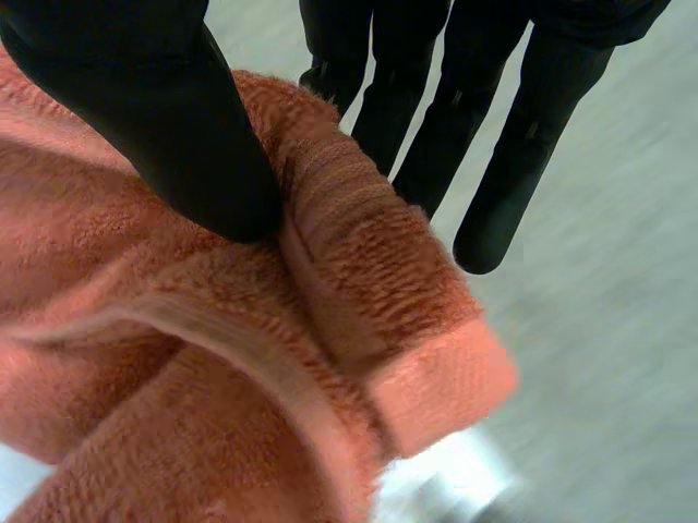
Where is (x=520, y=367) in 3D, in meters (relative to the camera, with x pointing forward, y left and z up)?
(0.530, -0.217, -0.136)

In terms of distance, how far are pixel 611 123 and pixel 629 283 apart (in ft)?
0.571

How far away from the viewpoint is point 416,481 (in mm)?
399

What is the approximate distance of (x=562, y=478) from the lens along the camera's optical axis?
520 millimetres

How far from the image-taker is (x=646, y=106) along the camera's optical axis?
0.438 metres

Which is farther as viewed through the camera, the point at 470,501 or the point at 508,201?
the point at 470,501

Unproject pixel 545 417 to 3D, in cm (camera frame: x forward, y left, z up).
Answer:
(52.1, -24.5, -19.6)

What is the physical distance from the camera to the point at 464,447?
49.8 cm

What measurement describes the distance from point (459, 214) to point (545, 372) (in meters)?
0.218

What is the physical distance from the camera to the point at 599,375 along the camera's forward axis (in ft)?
1.600

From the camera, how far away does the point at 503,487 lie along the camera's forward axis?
505mm

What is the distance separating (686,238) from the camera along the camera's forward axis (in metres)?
0.434

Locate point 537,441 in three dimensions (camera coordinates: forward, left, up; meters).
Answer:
(0.529, -0.238, -0.229)

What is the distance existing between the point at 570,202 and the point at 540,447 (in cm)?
30.2

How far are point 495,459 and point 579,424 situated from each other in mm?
108

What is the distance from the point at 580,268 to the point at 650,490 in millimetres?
259

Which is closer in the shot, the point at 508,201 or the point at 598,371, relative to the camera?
the point at 508,201

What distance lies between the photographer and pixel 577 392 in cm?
50.1

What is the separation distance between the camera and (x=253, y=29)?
0.598 meters

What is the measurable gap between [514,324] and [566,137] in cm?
22.5
